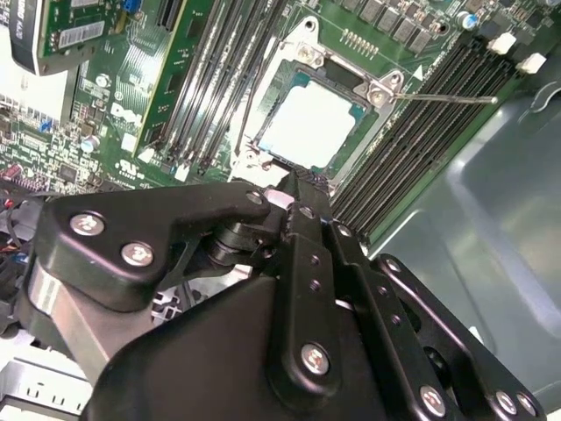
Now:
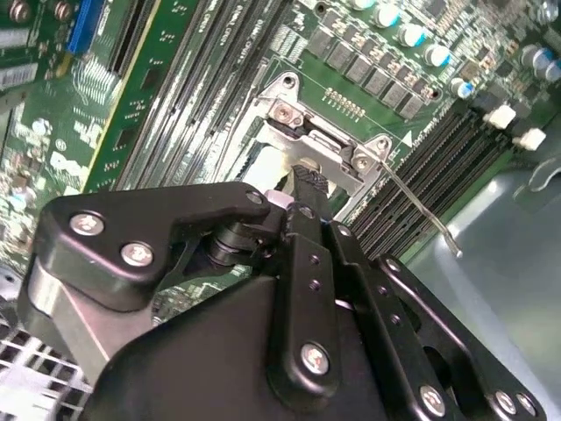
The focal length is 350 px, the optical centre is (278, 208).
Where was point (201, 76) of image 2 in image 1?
[234, 26]
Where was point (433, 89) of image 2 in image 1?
[440, 24]
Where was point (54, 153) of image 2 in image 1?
[114, 103]
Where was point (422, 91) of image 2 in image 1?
[430, 26]
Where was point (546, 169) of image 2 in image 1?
[546, 91]
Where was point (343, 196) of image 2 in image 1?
[360, 130]
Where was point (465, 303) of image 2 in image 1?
[470, 217]
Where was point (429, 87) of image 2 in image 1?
[437, 21]
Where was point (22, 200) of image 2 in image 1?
[90, 145]
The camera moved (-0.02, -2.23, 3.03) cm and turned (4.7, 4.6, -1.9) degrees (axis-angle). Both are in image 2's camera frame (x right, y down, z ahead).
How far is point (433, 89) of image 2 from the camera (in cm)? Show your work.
Same point in image 1: (440, 24)
Lens distortion: small
Without the rotation = (440, 24) rotated by (-4.7, -4.6, 1.9) degrees = (407, 69)
Shift in x = 407 - 433 = -26 px
Pixels from centre = 407 - 278 = 129 px
Depth = (focal length * move right - pixels from centre * move ahead) / shift = (350 * (-0.02) - 129 * 3.03) / (-26) = (-7 - 390.87) / (-26) = -397.87 / (-26) = 15.3 cm
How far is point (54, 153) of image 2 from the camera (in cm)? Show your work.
Same point in image 1: (114, 103)
Lens distortion: small
Without the rotation = (114, 103) rotated by (-4.7, -4.6, 1.9) degrees = (86, 124)
Shift in x = 86 - 54 = 32 px
Pixels from centre = 86 - 278 = -192 px
Depth = (focal length * move right - pixels from centre * move ahead) / shift = (350 * (-0.02) - (-192) * 3.03) / 32 = (-7 - (-581.76)) / 32 = 574.76 / 32 = 18.0 cm
